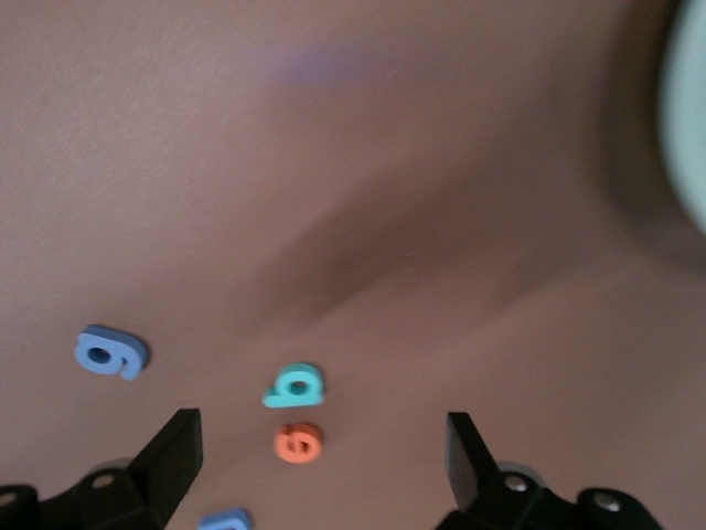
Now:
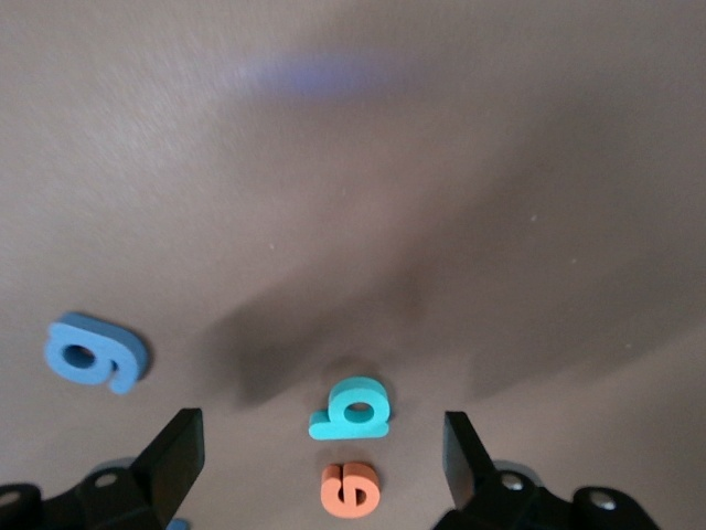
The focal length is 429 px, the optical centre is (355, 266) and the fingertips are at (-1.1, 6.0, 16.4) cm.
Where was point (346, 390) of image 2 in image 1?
[289, 372]
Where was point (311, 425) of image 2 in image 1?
[264, 398]
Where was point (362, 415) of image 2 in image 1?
[302, 389]
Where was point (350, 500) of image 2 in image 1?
[297, 450]
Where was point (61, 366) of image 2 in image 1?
[86, 362]
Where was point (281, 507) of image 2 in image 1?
[247, 456]
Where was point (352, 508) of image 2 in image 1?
[299, 456]
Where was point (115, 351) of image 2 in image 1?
[124, 351]
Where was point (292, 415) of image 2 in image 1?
[252, 390]
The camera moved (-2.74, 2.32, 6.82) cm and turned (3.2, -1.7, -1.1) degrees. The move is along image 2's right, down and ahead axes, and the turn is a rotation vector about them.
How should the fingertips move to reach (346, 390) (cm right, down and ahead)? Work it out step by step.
Match in image 1: (289, 372)
Lens distortion: small
With the camera's turn undone = (289, 372) rotated by (-3.2, 1.7, 1.1) degrees = (299, 396)
Disparity in x = 299 - 346 = -47 px
Pixels from centre = 299 - 355 = -56 px
Depth = (focal length × move right - pixels from centre × move ahead) / disparity = (429 × (-2.74) - (-56) × 6.82) / (-47) = (-1175.46 - (-381.92)) / (-47) = -793.54 / (-47) = 16.9 cm
Right of the camera = (x - centre x) × depth / focal length = (346 - 355) × 16.9 / 429 = -0.4 cm
Down from the camera = (y - centre y) × depth / focal length = (390 - 266) × 16.9 / 429 = 4.9 cm
From the fingertips = (right, down, depth) - fingertips = (-0.4, 4.9, 16.9) - (-1.1, 6.0, 16.4) = (0.7, -1.1, 0.5) cm
Would closing now pinch that exact spot? maybe
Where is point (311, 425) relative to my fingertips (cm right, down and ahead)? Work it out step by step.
Match in image 1: (264, 398)
Lens distortion: small
With the camera's turn undone = (264, 398) rotated by (-3.2, 1.7, 1.1) degrees = (273, 422)
Disparity in x = 273 - 311 = -38 px
Pixels from centre = 273 - 355 = -82 px
Depth = (focal length × move right - pixels from centre × move ahead) / disparity = (429 × (-2.74) - (-82) × 6.82) / (-38) = (-1175.46 - (-559.24)) / (-38) = -616.22 / (-38) = 16.2 cm
Right of the camera = (x - centre x) × depth / focal length = (311 - 355) × 16.2 / 429 = -1.7 cm
Down from the camera = (y - centre y) × depth / focal length = (425 - 266) × 16.2 / 429 = 6.0 cm
From the fingertips = (right, down, depth) - fingertips = (-1.7, 6.0, 16.2) - (-1.1, 6.0, 16.4) = (-0.6, 0.0, -0.2) cm
Would closing now pinch that exact spot? yes
